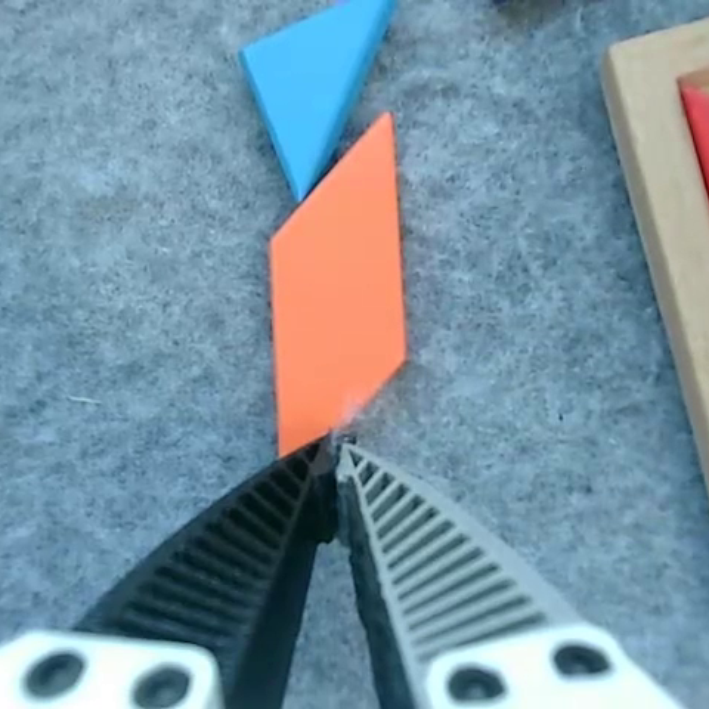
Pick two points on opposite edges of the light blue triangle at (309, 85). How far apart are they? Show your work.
Real size ≈ 2.5 cm
Edge pixels: (239, 54), (353, 104)
Size in the image = √((353 − 239)² + (104 − 54)²) = 124 px
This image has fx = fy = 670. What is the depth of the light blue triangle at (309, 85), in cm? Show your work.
Depth = focal length × real size / size in the image = 670 × 2.5 / 124 = 13.5 cm
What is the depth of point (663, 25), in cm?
13.0
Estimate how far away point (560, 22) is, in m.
0.132
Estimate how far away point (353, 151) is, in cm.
12.6
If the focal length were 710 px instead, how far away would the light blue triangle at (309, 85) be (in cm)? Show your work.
Depth = focal length × real size / size in the image = 710 × 2.5 / 124 = 14.3 cm
